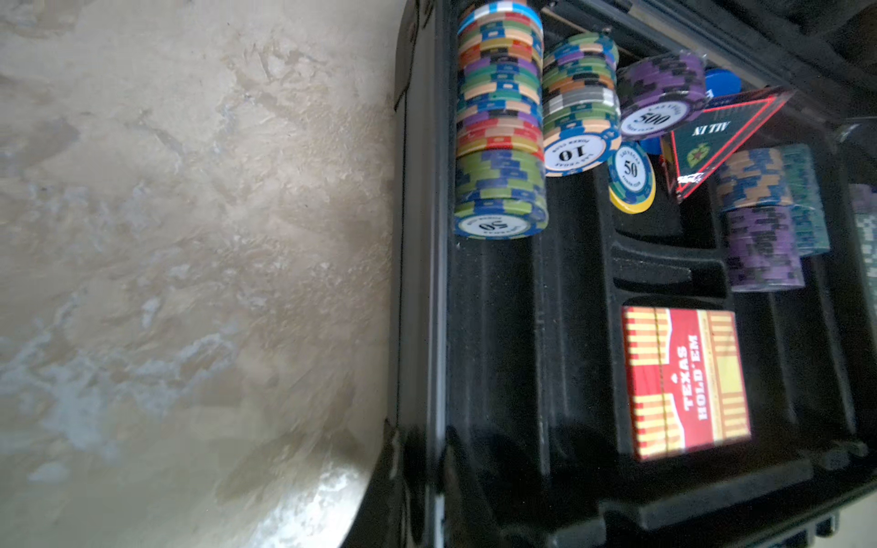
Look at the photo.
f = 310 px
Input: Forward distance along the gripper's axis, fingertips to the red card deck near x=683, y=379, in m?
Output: The gripper's remaining advance to be level with the red card deck near x=683, y=379 is 0.046 meters.
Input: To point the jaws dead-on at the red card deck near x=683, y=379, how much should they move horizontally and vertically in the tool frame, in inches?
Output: To center the red card deck near x=683, y=379 on the tool axis, the gripper moves 4.9 inches right and 1.0 inches down.
